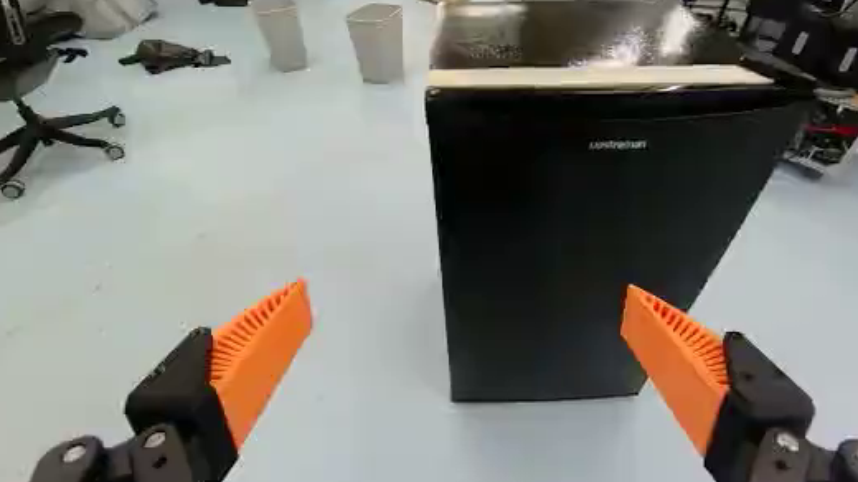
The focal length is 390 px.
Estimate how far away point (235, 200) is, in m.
1.549
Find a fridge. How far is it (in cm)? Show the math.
Position in the image: (588, 241)
Endpoints: (435, 205), (761, 192)
Span in pixels = √((761 − 435)² + (205 − 192)²) = 326 px
Real span ≈ 46.2 cm
Depth = focal length × real span ÷ span in pixels = 390 × 46.2 ÷ 326 = 55.3 cm
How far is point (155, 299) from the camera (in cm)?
118.8
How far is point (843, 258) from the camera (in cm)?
129.4
